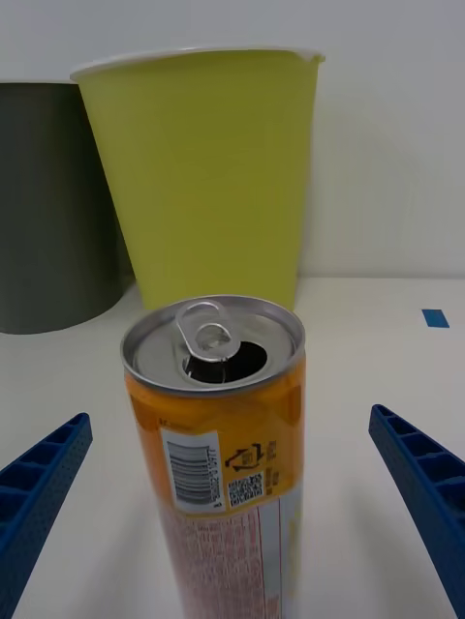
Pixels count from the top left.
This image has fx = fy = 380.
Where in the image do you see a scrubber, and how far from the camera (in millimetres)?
can't see any scrubber
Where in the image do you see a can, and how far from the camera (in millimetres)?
223,456, 94mm
